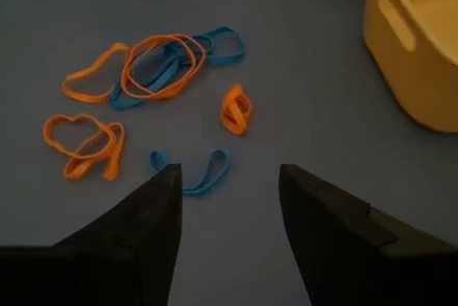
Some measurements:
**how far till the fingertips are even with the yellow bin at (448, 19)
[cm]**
18.8 cm

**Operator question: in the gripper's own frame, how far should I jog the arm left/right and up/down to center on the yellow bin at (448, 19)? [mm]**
right 189 mm and up 36 mm

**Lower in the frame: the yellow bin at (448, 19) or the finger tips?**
the finger tips

